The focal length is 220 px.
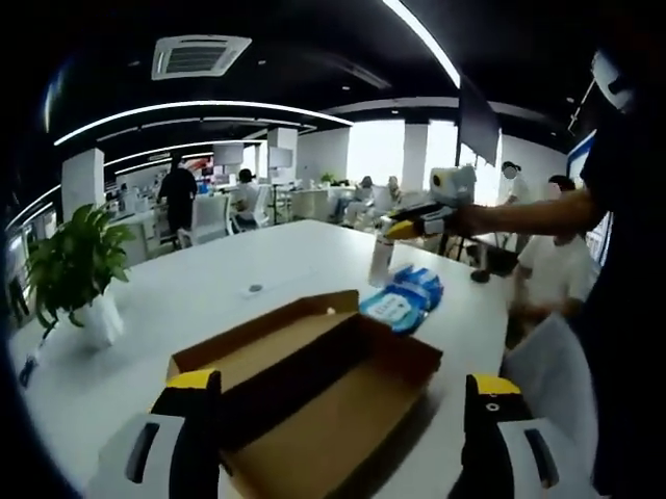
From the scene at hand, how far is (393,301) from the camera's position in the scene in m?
0.486

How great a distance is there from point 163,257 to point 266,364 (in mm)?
879

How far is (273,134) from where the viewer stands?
4.711 metres

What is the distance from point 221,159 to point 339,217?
237.1cm

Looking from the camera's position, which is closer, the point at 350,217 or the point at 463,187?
the point at 463,187

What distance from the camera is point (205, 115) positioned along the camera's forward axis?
3047 millimetres

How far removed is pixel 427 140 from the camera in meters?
3.667

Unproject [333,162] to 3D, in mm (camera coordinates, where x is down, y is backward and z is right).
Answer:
(-2831, -5134, -279)

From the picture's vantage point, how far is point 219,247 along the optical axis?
0.852 meters

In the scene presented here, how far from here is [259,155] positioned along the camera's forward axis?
5.213m

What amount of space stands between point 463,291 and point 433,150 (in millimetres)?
4205

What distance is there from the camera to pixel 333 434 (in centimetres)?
24.1

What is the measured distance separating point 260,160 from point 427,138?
14.196 feet

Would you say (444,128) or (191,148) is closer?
(444,128)

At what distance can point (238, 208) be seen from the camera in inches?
99.09

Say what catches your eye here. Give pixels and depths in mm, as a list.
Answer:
- open shoe box (312, 385): 309 mm

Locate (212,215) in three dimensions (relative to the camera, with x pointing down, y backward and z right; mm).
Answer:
(-569, -1843, -1297)

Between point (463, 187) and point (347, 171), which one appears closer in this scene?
point (463, 187)
